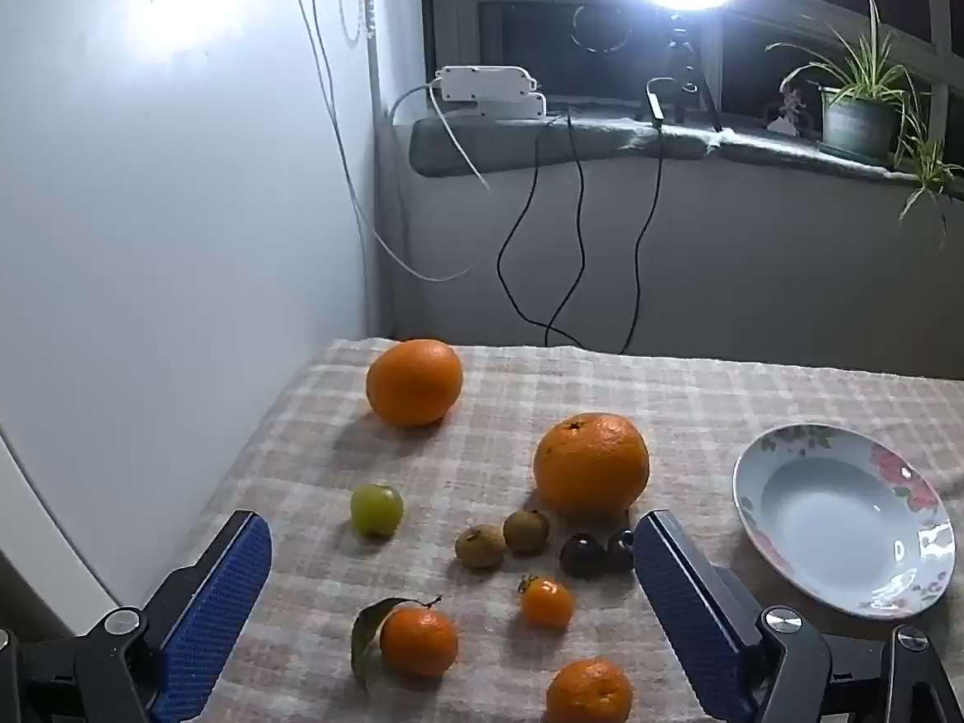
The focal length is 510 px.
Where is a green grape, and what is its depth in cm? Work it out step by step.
Position in the image: (376, 504)
Endpoints: (351, 510), (403, 510)
Size in the image = 403 − 351 = 52 px
True size ≈ 3.3 cm
Distance from the camera = focal length × true size ÷ size in the image = 510 × 3.3 ÷ 52 = 32.4 cm
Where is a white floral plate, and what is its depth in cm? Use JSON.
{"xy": [841, 515], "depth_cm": 27.1}
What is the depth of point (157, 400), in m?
0.304
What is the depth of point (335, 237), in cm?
58.2
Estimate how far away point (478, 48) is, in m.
1.236
